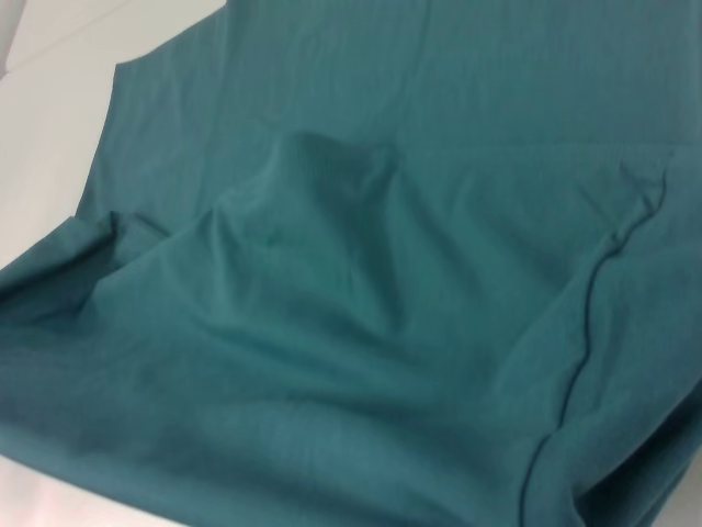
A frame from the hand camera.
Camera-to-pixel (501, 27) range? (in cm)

The depth is 35.4 centimetres.

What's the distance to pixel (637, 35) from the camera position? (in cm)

About 30.2 centimetres from the camera.

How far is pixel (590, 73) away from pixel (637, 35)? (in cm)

Around 2.5 centimetres, point to point.

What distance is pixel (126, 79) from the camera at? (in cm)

That's 64.6 centimetres.

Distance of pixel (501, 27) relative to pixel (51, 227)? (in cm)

Around 48.6 centimetres.

